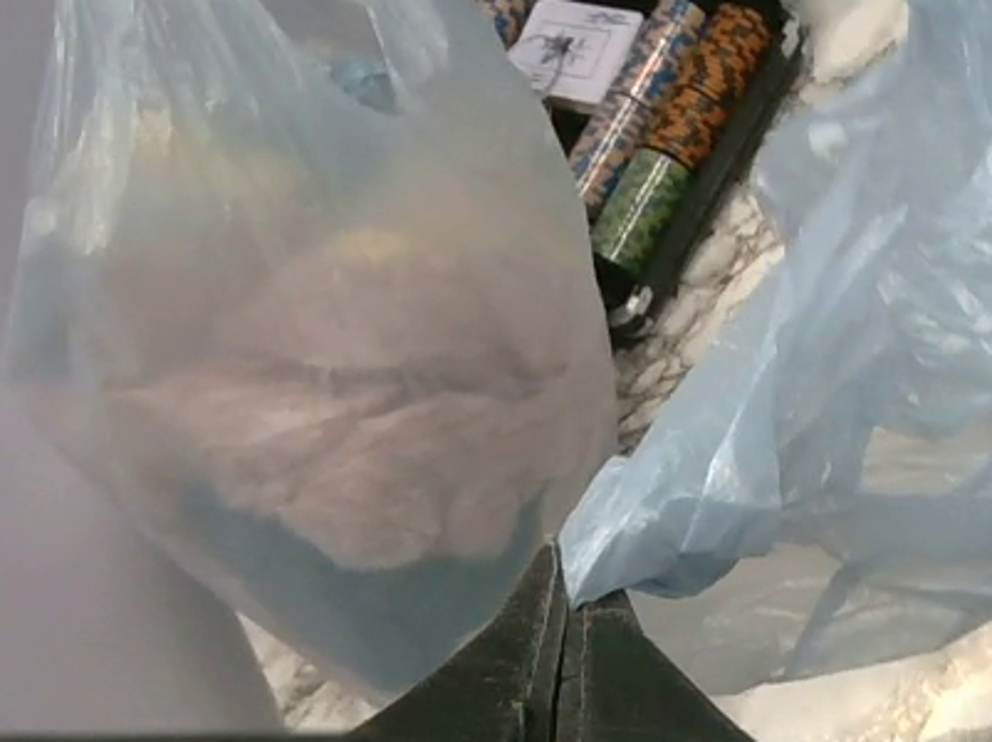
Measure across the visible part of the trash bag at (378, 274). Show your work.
Physical size ≈ 22.6 cm
Edge pixels: (24, 237), (597, 298)
Apparent size = √((597 − 24)² + (298 − 237)²) = 576 px
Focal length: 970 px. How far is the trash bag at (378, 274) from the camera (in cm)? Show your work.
Distance from the camera = focal length × physical size ÷ apparent size = 970 × 22.6 ÷ 576 = 38.1 cm
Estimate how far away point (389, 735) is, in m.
0.08
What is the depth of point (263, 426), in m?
0.38
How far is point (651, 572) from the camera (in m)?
0.13
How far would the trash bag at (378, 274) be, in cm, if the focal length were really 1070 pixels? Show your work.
Distance from the camera = focal length × physical size ÷ apparent size = 1070 × 22.6 ÷ 576 = 42.0 cm
